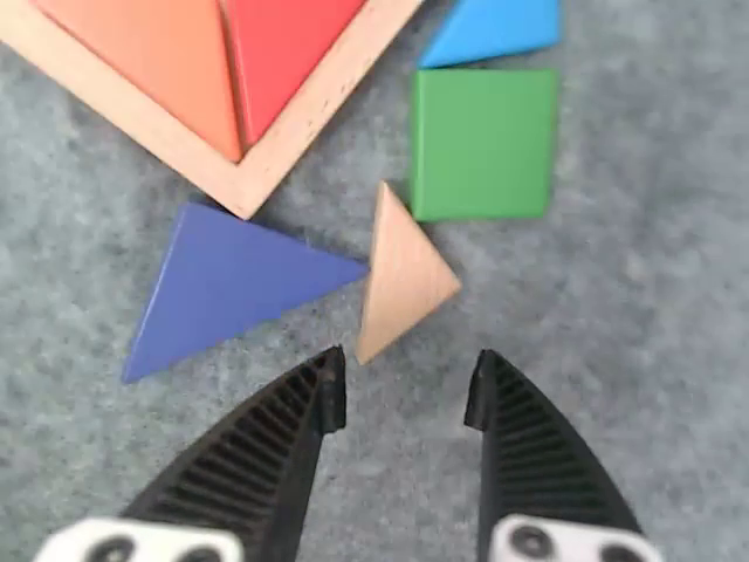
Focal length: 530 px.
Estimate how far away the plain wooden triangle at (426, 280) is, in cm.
14.1
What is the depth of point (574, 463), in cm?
9.1
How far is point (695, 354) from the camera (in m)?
0.174
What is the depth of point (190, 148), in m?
0.121
